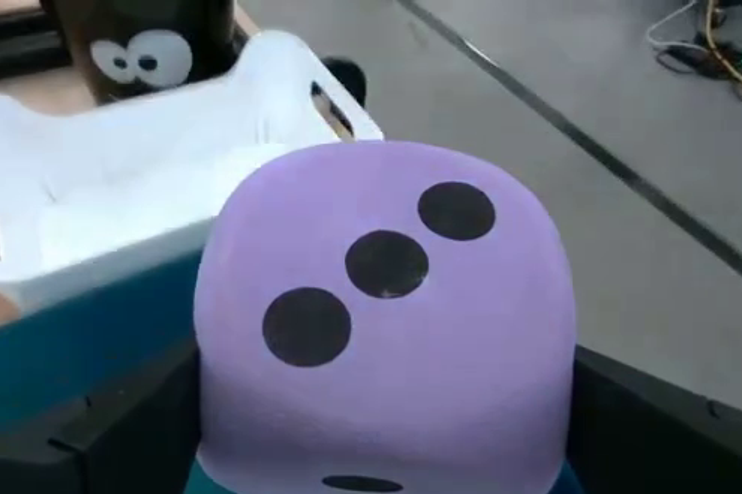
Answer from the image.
wrist view, fingers at the die near x=384, y=312, up or down? Answer in a sentence.
Shift up.
